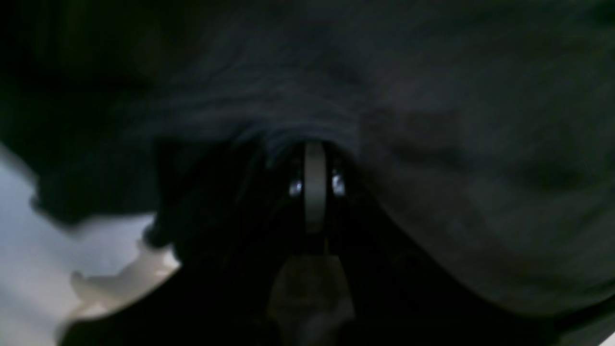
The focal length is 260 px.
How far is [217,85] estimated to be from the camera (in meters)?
0.114
